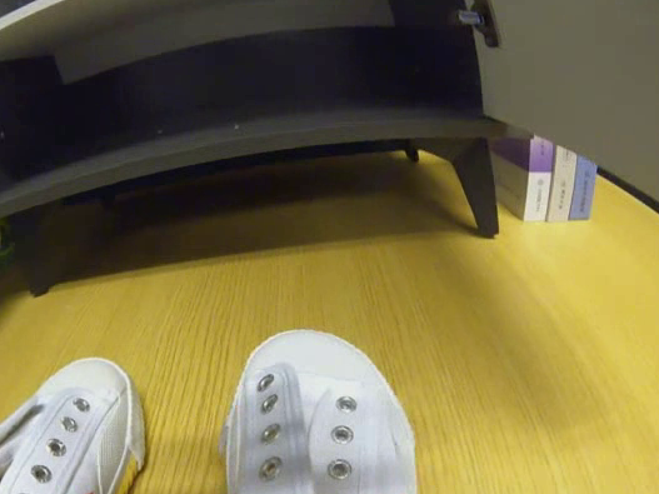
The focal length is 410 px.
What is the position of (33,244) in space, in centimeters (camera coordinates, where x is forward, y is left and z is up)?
(33.7, 30.4, 1.8)

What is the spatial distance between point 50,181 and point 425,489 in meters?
0.385

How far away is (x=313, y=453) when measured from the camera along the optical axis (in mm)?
134

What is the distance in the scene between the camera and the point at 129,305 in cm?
31.7

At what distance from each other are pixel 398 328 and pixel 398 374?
46 millimetres

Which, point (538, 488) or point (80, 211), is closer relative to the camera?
point (538, 488)

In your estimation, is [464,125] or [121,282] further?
[121,282]

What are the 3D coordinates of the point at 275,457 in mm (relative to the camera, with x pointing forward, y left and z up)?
(121, 16, -83)

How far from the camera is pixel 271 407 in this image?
0.477ft

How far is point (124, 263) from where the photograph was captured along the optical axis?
385mm

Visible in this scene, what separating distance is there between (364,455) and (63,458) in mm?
134

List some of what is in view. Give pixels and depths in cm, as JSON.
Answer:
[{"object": "open shoe cabinet", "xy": [210, 134], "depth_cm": 33.2}]

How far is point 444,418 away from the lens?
7.93 inches

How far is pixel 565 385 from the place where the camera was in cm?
21.4

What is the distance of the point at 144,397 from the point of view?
225 mm

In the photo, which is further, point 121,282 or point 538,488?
point 121,282

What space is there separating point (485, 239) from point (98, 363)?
0.353 m

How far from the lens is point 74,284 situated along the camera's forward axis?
14.18 inches
